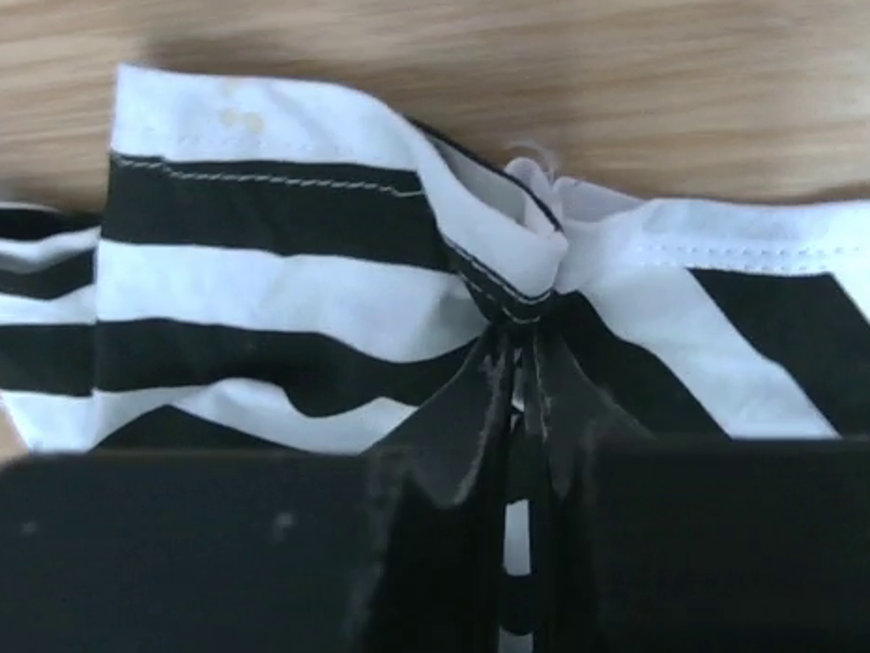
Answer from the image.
> Measured only along the gripper's pointing direction, how far away from the fingertips is the striped cloth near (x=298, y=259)? Use a full sentence.
The along-axis distance from the fingertips to the striped cloth works out to 0.5 inches.
> Could you tell me how far to the left or right the striped cloth is from the fingers? Use a full sentence.
Taken left-right from the claw, the striped cloth is located 1.8 inches to the left.
